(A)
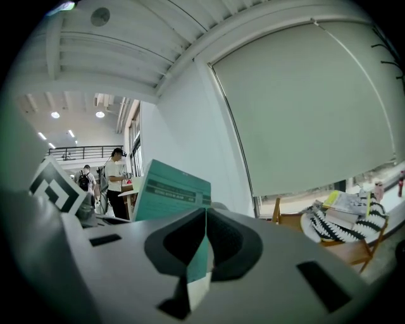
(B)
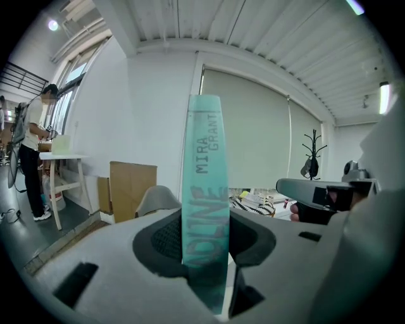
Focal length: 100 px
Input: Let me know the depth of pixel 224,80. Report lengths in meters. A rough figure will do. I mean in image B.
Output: 1.2 meters
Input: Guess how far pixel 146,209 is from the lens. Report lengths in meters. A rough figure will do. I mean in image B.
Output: 0.9 meters
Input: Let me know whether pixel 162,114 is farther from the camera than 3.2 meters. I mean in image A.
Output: No
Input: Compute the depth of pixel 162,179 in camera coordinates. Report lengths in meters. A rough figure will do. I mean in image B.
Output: 1.0 meters
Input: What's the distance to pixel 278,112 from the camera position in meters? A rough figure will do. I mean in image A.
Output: 0.7 meters
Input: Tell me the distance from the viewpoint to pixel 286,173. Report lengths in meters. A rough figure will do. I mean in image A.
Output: 0.7 meters
